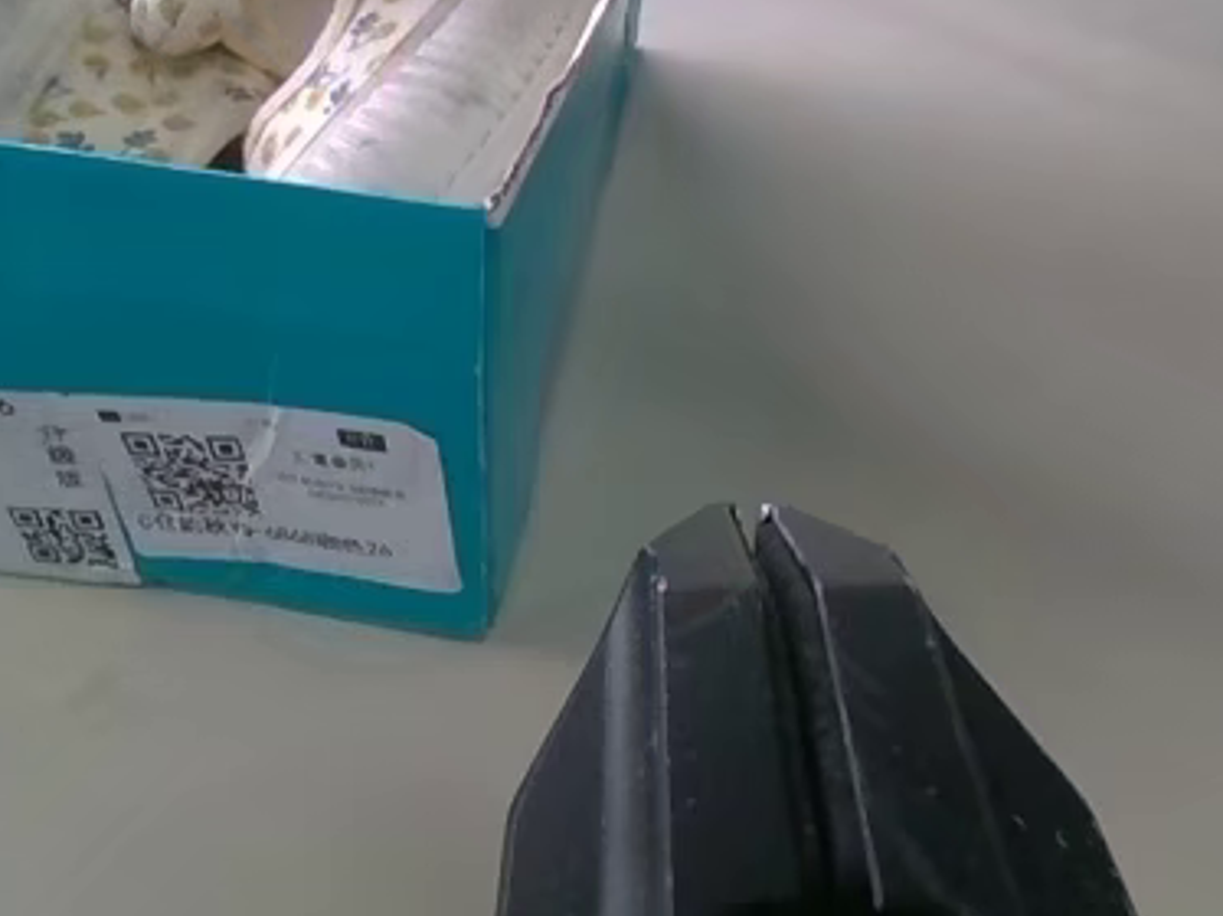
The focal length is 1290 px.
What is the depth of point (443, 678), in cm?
20.0
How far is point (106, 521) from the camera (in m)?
0.187
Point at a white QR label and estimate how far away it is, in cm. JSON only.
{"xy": [220, 482], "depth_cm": 17.8}
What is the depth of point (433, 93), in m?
0.189
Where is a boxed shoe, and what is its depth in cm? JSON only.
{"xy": [60, 328], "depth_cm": 15.9}
